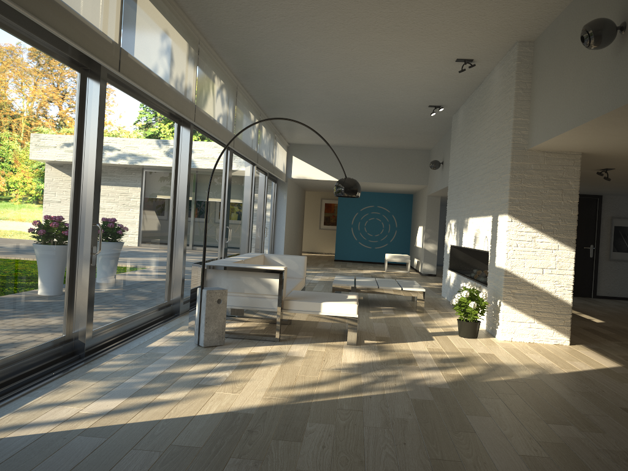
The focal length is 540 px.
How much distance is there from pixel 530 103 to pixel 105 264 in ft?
14.2

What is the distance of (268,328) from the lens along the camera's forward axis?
5456 mm

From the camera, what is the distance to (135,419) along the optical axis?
2806 millimetres

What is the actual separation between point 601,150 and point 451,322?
98.3 inches

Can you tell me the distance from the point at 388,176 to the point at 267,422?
1085cm

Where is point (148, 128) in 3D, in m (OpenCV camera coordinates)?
(-1.53, -0.92, 5.01)

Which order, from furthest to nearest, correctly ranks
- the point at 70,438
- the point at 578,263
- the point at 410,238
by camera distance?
the point at 410,238, the point at 578,263, the point at 70,438

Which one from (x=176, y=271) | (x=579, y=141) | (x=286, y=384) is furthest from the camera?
(x=176, y=271)

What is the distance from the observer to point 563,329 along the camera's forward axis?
18.0ft

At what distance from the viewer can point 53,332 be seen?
3.78m

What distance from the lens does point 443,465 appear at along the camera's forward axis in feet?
8.10

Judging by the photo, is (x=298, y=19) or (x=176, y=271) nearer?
(x=298, y=19)

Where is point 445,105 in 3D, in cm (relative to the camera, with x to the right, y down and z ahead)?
(205, -192, 846)

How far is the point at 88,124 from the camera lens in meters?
3.97

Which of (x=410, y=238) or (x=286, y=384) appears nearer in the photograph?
(x=286, y=384)

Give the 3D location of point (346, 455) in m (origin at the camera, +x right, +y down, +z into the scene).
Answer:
(0.15, 1.05, 2.51)

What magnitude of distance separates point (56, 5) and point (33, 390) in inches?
88.2

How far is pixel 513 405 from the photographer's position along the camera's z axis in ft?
11.2

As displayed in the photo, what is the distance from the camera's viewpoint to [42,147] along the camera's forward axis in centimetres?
352

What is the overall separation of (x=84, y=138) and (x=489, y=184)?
174 inches

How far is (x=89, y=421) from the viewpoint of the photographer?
108 inches

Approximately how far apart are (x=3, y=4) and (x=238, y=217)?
5804mm
